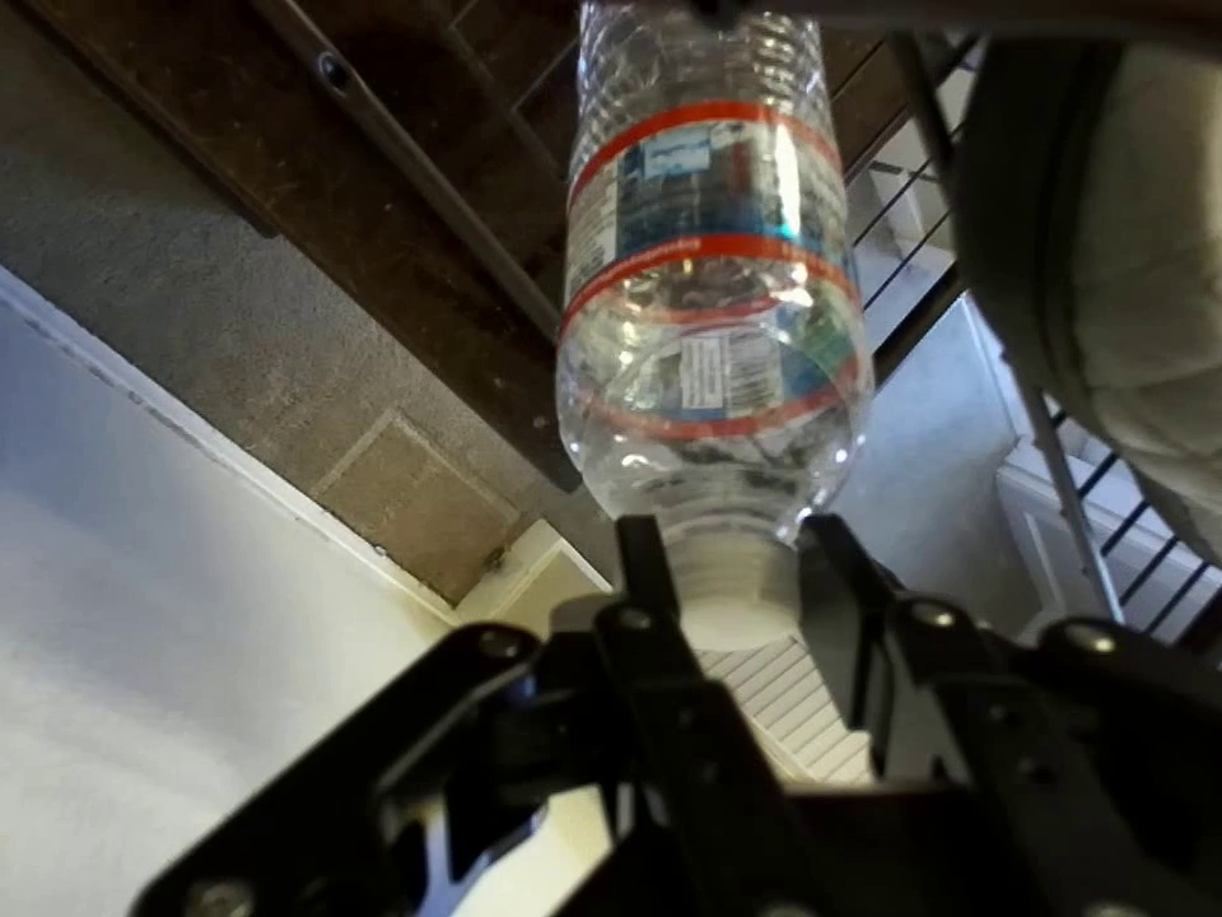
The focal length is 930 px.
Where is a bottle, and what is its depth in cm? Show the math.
Location: (716, 361)
Opposite edges: (564, 319), (863, 338)
Apparent size = sqrt((863 - 564)^2 + (338 - 319)^2) = 300 px
True size: about 5.8 cm
Depth = focal length * true size / apparent size = 930 * 5.8 / 300 = 18.0 cm
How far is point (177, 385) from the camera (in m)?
1.180
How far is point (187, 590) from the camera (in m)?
0.740
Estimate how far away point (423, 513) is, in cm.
148.5
